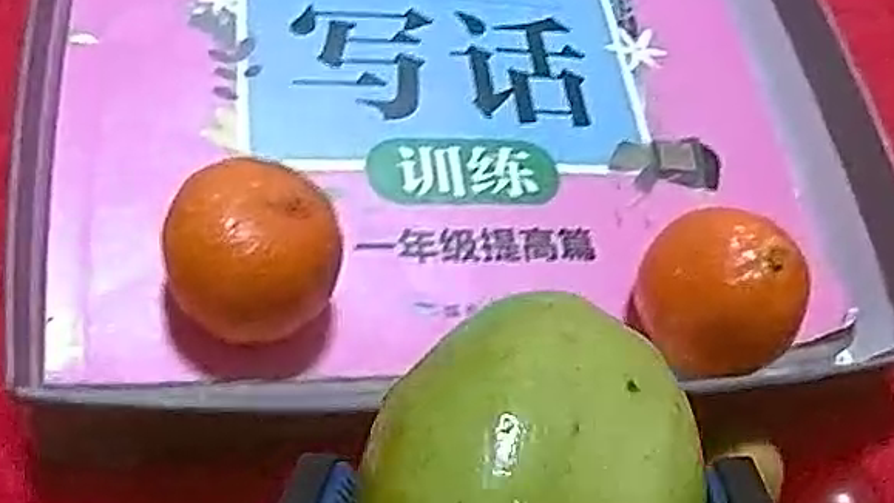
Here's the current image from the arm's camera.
To bring the orange located at (x=249, y=235) horizontally closer to the green mango located at (x=533, y=500), is moving it rightward in the image the wrong way? -> No
If an editor dragged the two together until they overlapped, respecting occlusion by depth, which of the green mango located at (x=533, y=500) or the orange located at (x=249, y=235) would stay fully visible? -> The green mango
To shift a digital zoom from framing the orange located at (x=249, y=235) to framing the green mango located at (x=533, y=500), which horizontal direction must the view pan in the image, left or right? -> Right
